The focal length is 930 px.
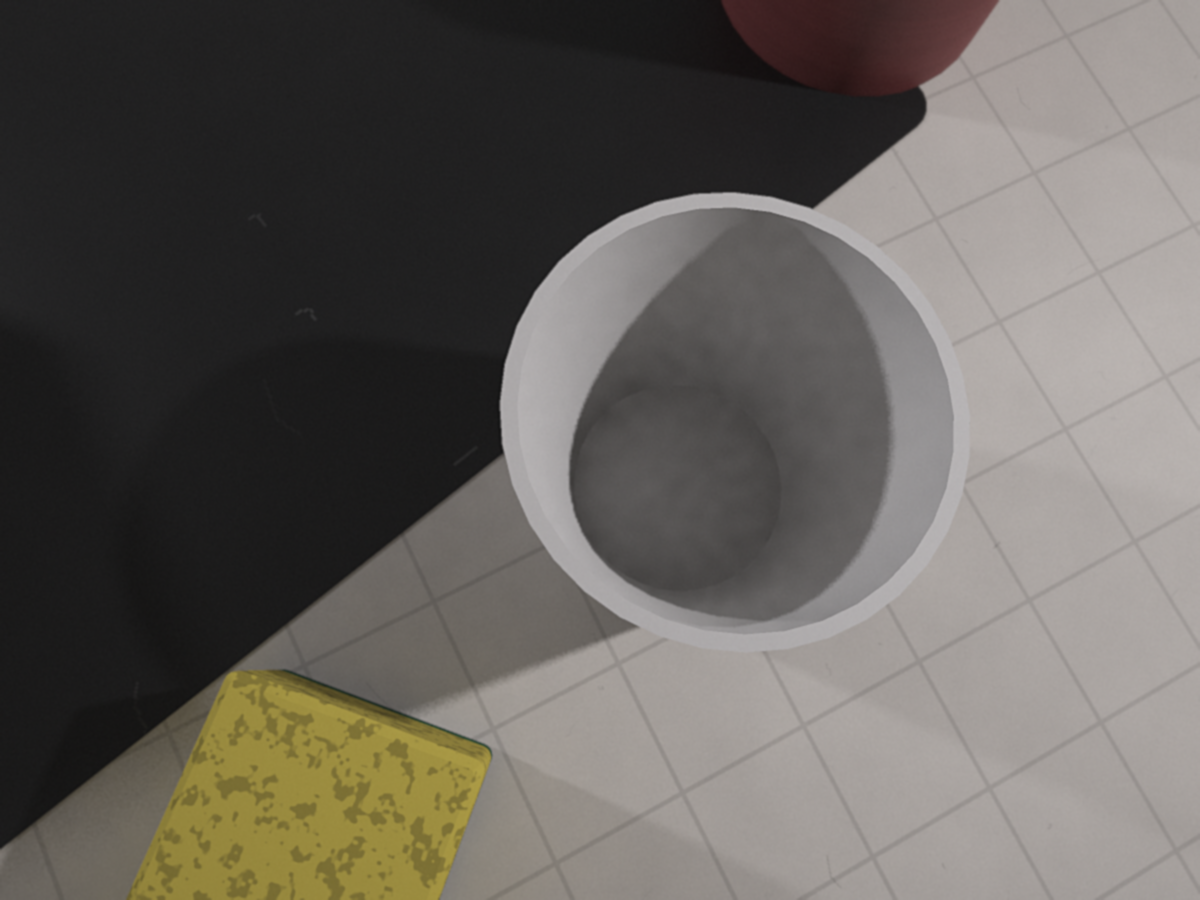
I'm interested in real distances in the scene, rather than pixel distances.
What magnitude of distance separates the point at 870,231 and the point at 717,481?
0.286ft

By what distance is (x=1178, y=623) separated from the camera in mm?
244

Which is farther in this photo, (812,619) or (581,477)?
(581,477)

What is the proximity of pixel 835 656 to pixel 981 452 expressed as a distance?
0.226 feet

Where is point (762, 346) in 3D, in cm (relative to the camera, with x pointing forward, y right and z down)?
(21.8, 3.8, -2.4)

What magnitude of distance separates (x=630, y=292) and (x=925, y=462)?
0.224 ft

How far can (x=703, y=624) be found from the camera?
0.167 m

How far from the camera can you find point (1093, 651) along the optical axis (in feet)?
0.790

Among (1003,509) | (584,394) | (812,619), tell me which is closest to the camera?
(812,619)

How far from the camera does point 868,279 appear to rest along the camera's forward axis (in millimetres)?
179

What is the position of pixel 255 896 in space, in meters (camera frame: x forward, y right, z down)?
(0.180, -0.067, 0.087)

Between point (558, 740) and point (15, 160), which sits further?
point (15, 160)

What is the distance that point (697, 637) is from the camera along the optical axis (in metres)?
0.158

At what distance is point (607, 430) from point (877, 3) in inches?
5.03

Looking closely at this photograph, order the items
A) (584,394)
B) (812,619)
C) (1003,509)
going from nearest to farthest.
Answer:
1. (812,619)
2. (584,394)
3. (1003,509)

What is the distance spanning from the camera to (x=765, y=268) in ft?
0.631

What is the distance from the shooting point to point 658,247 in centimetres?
18.4

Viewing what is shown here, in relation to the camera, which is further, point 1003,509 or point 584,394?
point 1003,509

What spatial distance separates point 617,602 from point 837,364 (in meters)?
0.080

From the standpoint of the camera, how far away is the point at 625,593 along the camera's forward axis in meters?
0.172

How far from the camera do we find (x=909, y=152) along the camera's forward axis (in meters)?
0.270

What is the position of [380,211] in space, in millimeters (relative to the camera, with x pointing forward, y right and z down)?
(255, -60, -65)

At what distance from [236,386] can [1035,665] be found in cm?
21.9
